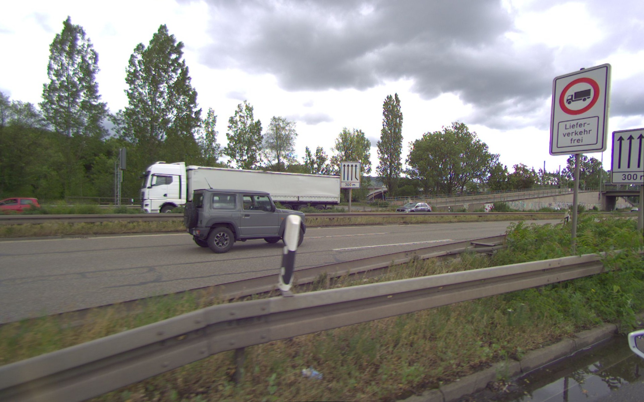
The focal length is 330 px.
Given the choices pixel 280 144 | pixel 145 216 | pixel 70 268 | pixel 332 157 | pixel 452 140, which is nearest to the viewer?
pixel 70 268

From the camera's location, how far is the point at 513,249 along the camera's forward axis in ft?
22.6

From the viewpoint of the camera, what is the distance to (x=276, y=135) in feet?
154

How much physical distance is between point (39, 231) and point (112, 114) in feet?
99.9

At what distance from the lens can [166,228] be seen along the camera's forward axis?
8.47 meters

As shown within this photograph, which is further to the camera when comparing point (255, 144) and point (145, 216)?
point (255, 144)

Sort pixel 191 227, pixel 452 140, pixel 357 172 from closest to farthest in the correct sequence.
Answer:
pixel 191 227 < pixel 357 172 < pixel 452 140

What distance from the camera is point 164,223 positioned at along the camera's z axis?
8.06 meters

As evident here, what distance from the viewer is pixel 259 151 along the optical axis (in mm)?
47418

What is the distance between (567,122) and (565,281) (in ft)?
8.41

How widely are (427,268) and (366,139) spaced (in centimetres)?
6128

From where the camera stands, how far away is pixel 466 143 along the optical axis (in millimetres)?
68960

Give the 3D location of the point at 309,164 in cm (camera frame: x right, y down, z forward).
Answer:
(-250, -621, 5525)

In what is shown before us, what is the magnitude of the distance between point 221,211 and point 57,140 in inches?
1268

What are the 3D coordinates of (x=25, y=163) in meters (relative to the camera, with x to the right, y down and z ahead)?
(-28.73, -3.69, 31.80)

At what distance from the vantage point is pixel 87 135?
32.7 m

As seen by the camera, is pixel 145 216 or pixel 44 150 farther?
pixel 44 150

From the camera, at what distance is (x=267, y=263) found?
7.54 m

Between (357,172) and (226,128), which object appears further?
(226,128)

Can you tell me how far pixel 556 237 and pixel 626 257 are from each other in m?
3.16

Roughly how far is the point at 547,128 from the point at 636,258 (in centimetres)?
241

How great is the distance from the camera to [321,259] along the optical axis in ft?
26.6

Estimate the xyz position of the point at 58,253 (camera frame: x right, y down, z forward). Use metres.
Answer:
(-6.83, 1.24, 8.47)
